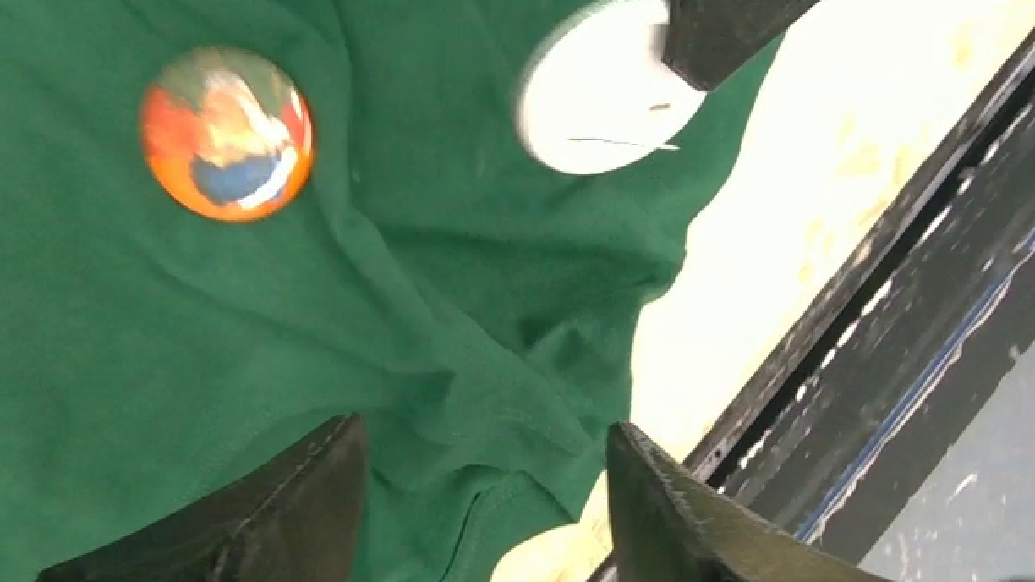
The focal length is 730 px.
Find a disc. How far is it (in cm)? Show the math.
Location: (609, 105)
Edge pixels: (518, 123), (666, 65)
Span in the image = √((666 − 518)² + (123 − 65)²) = 159 px
True span ≈ 3.0 cm
Distance = focal length × true span / span in the image = 730 × 3.0 / 159 = 13.8 cm
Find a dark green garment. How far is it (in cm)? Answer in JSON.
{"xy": [76, 344], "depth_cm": 19.6}
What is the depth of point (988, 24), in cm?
32.0
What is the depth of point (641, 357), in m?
0.286
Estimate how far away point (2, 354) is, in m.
0.187
